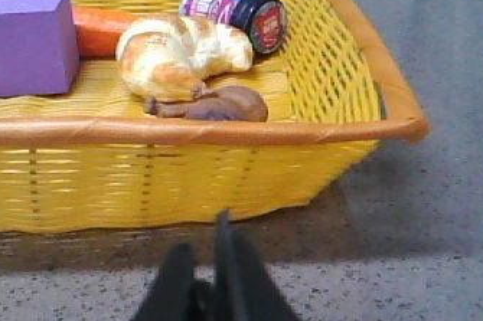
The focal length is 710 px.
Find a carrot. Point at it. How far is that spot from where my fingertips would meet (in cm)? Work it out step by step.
Where the fingertips would meet: at (215, 294), depth ≈ 11.7 cm
Carrot: at (101, 26), depth ≈ 53.7 cm
Forward = object depth − fingertip depth = 53.7 − 11.7 = 42.0 cm
Right of the fingertips ≈ -7.5 cm
Down from the fingertips ≈ -8.7 cm
Distance = √(forward² + right² + down²) = √(42.0² + (-7.5)² + (-8.7)²) = 43.5 cm
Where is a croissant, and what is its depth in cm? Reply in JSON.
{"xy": [167, 52], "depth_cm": 45.5}
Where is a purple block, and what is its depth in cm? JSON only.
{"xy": [20, 29], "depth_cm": 46.5}
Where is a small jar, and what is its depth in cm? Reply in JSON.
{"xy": [254, 12], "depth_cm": 51.7}
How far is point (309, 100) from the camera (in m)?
0.417
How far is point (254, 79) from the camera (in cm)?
50.4
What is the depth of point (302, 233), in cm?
32.2
